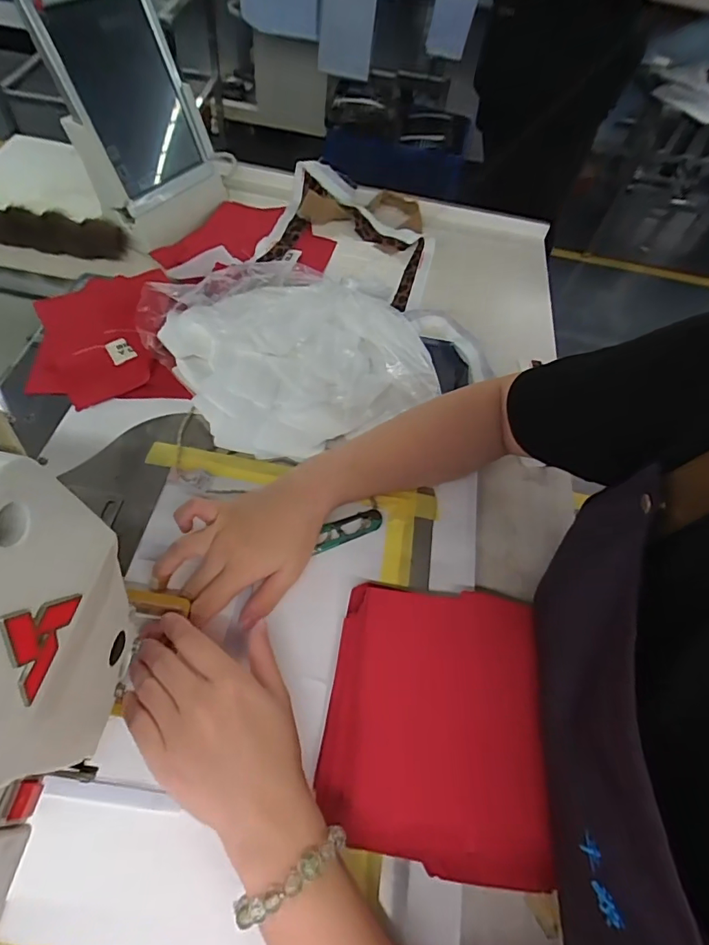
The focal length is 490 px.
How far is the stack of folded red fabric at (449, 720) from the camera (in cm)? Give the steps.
Edge pixels: (441, 593), (443, 880)
Physical size: about 20.0 cm
Apparent size = sqrt((443 - 441)^2 + (880 - 593)^2) = 287 px
Depth = focal length * physical size / apparent size = 490 * 20.0 / 287 = 34.1 cm
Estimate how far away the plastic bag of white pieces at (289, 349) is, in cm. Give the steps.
Edge pixels: (145, 345), (425, 347)
Physical size: about 27.9 cm
Apparent size = sqrt((425 - 145)^2 + (347 - 345)^2) = 280 px
Depth = focal length * physical size / apparent size = 490 * 27.9 / 280 = 48.8 cm
